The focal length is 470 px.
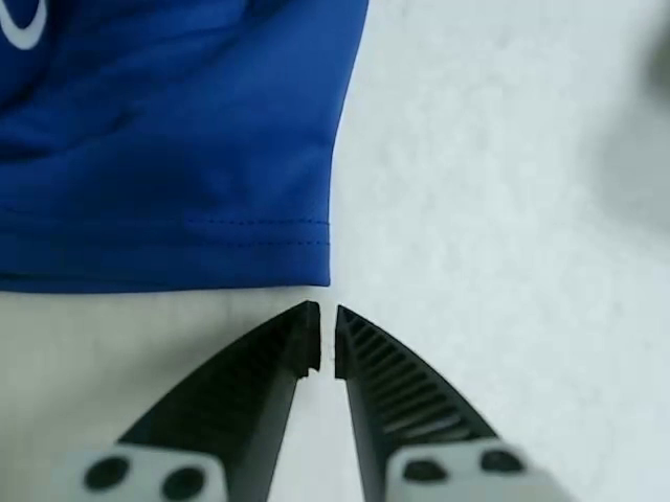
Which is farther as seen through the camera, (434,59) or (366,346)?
(434,59)

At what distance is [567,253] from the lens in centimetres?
15.0

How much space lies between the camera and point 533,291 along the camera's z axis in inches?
5.80

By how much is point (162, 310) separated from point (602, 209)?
5.44 inches

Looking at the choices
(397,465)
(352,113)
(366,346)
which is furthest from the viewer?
(352,113)

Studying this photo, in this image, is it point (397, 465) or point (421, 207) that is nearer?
point (397, 465)

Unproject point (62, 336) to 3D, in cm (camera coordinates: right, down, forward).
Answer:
(-7.4, 2.2, 12.4)

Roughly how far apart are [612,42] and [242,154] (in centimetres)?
12.9

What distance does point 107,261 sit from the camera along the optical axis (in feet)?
0.419

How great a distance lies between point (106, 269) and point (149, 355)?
0.085 feet

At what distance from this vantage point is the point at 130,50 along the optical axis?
0.133 meters

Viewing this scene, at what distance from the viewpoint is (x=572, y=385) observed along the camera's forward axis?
147mm

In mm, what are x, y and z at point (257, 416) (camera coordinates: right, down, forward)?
(-16, 31, 89)

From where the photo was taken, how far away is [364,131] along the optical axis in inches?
5.57

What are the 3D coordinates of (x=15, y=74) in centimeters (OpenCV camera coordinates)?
(-8.8, -4.7, 12.5)

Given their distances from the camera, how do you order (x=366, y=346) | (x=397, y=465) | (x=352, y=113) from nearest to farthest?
(x=397, y=465) < (x=366, y=346) < (x=352, y=113)

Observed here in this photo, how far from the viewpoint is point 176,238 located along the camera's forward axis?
13.2 centimetres

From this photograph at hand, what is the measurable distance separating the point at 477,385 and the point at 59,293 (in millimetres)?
120

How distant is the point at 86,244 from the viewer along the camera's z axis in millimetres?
128

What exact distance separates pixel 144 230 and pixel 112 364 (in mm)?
37

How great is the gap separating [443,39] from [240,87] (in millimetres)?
65

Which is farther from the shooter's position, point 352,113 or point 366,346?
point 352,113

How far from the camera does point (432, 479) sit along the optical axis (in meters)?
0.073
